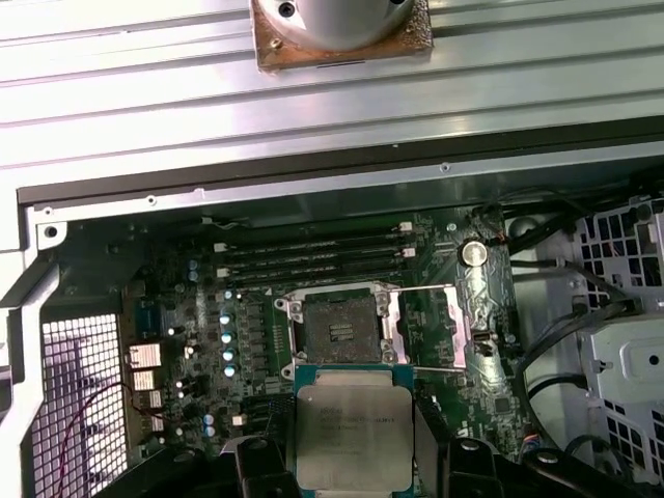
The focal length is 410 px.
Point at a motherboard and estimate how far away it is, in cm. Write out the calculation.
Position in the image: (241, 305)
Opposite edges: (131, 346), (518, 332)
Apparent span = sqrt((518 - 131)^2 + (346 - 332)^2) = 387 px
Actual span: about 30.1 cm
Depth = focal length * actual span / apparent span = 410 * 30.1 / 387 = 31.9 cm
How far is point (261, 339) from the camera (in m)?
0.33
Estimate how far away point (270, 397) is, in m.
0.33
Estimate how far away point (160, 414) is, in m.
0.32
